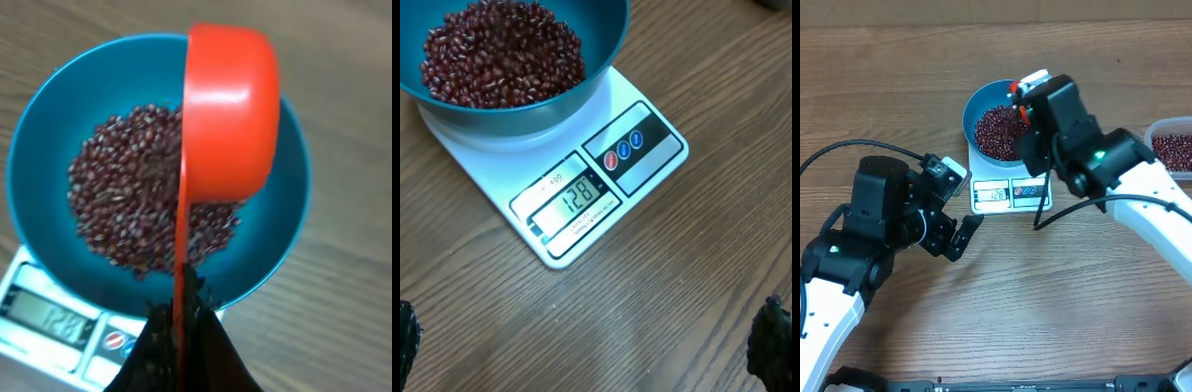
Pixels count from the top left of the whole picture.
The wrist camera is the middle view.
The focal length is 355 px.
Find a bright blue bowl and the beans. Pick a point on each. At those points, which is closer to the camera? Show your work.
Bright blue bowl: at (606, 65), depth ≈ 20.7 cm
Beans: at (502, 55), depth ≈ 25.8 cm
Depths: 20.7 < 25.8
Answer: bright blue bowl
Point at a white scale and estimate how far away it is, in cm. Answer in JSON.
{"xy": [502, 164], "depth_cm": 26.8}
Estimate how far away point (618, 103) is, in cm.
29.3
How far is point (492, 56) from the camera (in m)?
0.26
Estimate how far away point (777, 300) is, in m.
0.27
